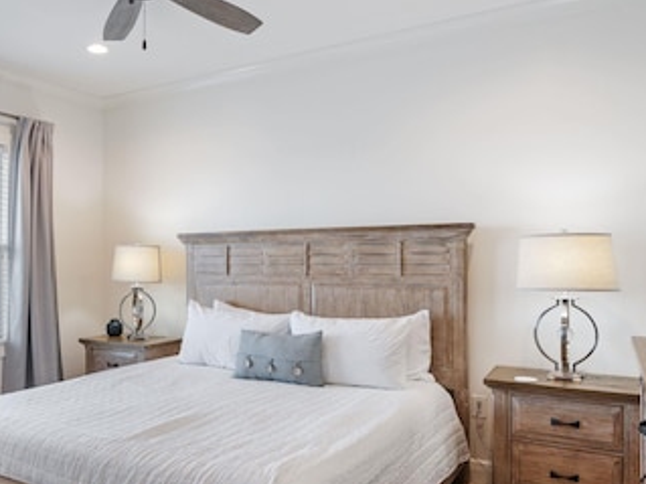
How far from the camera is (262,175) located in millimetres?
4496

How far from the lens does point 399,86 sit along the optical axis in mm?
4067

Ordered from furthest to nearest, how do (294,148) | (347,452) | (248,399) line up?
(294,148), (248,399), (347,452)

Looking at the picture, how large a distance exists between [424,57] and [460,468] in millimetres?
2546

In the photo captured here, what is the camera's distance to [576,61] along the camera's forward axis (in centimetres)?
365

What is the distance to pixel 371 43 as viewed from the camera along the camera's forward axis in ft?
13.2

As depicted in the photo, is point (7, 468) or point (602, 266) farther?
point (602, 266)

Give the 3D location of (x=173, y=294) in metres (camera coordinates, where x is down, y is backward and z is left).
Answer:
(0.45, -4.89, 1.30)

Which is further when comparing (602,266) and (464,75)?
(464,75)

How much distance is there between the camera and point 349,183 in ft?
13.8

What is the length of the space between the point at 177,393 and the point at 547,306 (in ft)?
7.14

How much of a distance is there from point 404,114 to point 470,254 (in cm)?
102

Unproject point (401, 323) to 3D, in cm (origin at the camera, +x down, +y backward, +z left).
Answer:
(47, -357, -43)

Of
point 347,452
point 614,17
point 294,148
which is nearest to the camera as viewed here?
point 347,452

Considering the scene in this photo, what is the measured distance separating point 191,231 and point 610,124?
2.98 meters

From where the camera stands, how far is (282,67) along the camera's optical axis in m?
4.37

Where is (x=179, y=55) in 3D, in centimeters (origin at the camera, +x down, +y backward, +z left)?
(-134, -410, 105)

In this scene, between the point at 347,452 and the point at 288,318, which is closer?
the point at 347,452

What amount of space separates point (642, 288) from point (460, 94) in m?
1.50

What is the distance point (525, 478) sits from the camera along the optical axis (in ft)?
10.6

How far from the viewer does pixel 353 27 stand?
12.4ft

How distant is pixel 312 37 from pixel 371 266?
5.11 ft

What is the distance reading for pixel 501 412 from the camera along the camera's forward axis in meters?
3.27
